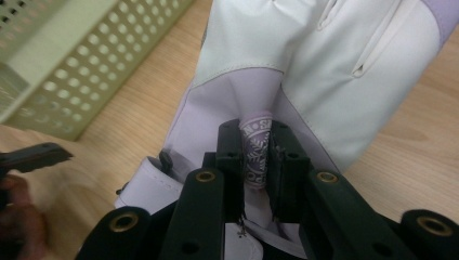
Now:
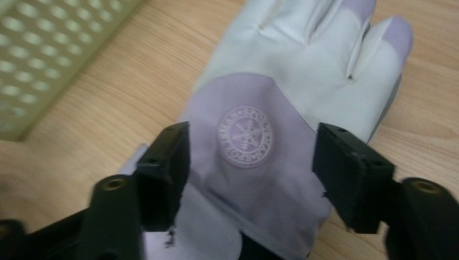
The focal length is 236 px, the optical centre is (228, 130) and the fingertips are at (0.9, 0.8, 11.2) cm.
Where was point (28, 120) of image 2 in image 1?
[84, 123]
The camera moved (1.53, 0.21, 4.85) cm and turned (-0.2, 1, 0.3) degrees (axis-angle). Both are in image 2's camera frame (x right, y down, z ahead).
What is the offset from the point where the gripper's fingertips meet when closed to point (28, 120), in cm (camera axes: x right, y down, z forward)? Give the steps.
Match in image 1: (84, 123)
Lens distortion: small
Corrected for the turn = (84, 123) rotated by (0.2, -1, -0.3) degrees = (78, 123)
Parallax in x = 78 - 28 = 50 px
Pixels from centre = 78 - 228 = -150 px
Depth = (focal length · move right - pixels from centre · move ahead) / parallax = (236 · 1.53 - (-150) · 4.85) / 50 = (361.08 - (-727.5)) / 50 = 1088.58 / 50 = 21.8 cm
Right of the camera ≈ -18.7 cm
Down from the camera ≈ -0.9 cm
Offset = (right, down, depth) - fingertips = (-18.7, -0.9, 21.8) - (0.9, 0.8, 11.2) = (-19.6, -1.7, 10.6) cm
Between the fingers? no
